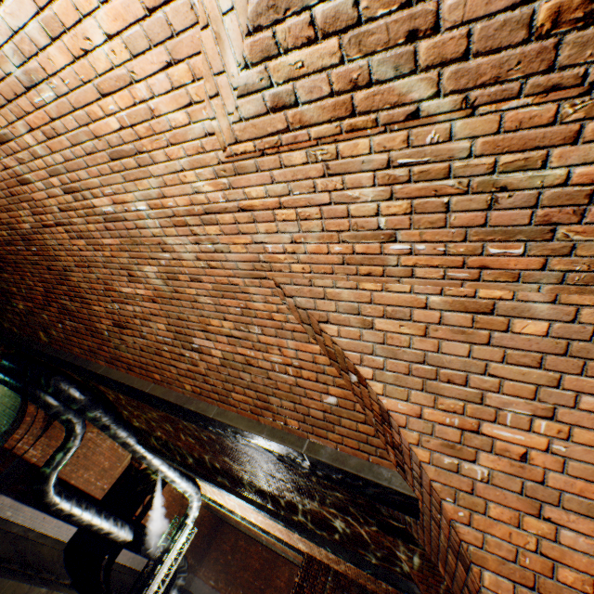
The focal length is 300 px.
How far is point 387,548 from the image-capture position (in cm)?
541

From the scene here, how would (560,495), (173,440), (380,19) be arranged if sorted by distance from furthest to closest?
(173,440), (560,495), (380,19)

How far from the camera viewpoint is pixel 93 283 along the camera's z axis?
3646 mm

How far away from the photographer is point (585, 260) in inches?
48.3

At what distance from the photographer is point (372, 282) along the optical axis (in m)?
1.78

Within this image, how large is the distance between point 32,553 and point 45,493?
3.90m

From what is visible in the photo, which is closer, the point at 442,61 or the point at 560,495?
the point at 442,61

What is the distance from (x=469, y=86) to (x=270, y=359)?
229 centimetres

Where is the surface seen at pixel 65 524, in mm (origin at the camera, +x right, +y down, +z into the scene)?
(-9435, 9284, 12102)

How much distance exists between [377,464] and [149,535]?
595 inches

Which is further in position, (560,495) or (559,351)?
(560,495)

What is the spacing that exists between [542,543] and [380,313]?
1.47m

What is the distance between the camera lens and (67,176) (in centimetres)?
243

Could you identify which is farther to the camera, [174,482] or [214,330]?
[174,482]

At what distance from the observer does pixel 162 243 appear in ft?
8.14

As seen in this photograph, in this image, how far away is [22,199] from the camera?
3.03 metres

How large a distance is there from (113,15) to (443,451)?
285cm

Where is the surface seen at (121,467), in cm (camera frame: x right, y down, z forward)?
(-825, 799, 1394)

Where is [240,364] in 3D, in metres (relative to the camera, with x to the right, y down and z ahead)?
(-0.56, 0.68, 2.98)

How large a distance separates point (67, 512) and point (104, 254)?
37.8ft

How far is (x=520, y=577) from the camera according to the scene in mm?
1611

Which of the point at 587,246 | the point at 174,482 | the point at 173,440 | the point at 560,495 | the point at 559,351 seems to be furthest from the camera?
the point at 174,482

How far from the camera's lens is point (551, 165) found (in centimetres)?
108
